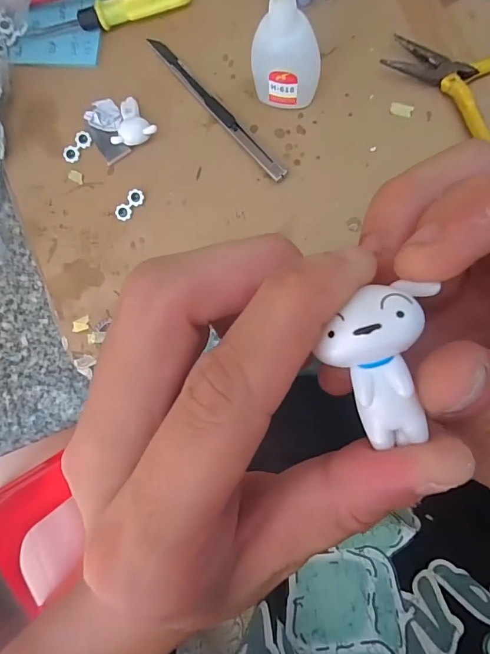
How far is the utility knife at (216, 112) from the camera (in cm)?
30.7
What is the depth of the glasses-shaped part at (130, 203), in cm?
31.4
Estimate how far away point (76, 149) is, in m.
0.320
